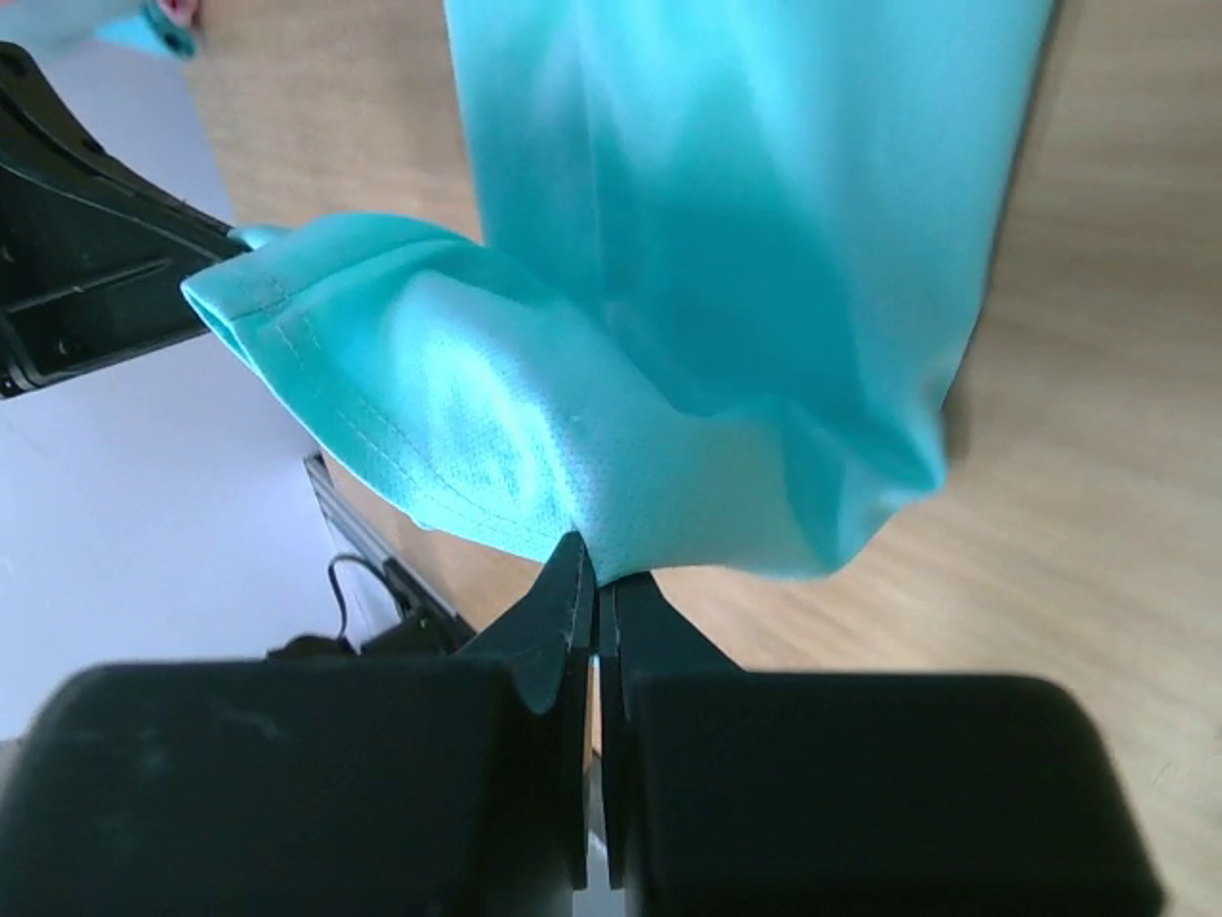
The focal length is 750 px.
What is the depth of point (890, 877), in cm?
2.9
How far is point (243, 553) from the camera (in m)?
0.830
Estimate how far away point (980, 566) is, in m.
0.188
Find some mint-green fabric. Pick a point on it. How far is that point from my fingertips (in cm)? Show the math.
Where the fingertips would meet: pixel (599, 548), depth ~ 14.9 cm
Mint-green fabric: pixel (690, 362), depth ~ 22.5 cm
Ahead = object depth - fingertip depth = 22.5 - 14.9 = 7.6 cm
Right of the fingertips ~ 2.6 cm
Down from the fingertips ~ -4.7 cm
Straight-line distance = sqrt(ahead**2 + right**2 + down**2) = sqrt(7.6**2 + 2.6**2 + (-4.7)**2) = 9.3 cm
